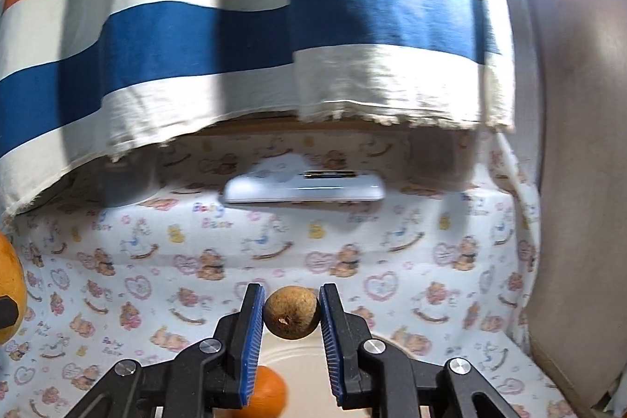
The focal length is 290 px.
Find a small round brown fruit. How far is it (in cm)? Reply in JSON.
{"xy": [293, 312], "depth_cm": 10.9}
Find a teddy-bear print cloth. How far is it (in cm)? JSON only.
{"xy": [152, 290], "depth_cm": 28.2}
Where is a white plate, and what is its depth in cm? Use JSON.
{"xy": [315, 388], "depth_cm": 20.9}
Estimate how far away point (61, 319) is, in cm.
27.1
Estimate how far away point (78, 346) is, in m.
0.24
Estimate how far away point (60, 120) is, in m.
0.18
